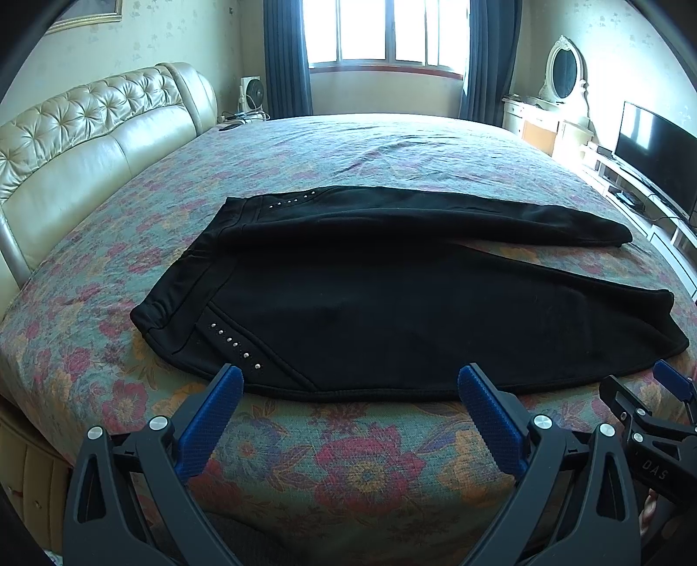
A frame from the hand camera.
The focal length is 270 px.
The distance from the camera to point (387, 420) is 17 cm.
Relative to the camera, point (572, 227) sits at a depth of 35 cm.
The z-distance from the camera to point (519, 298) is 25 cm.
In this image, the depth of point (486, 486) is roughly 12 cm.
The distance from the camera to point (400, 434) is 16 cm.
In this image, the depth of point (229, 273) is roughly 28 cm.
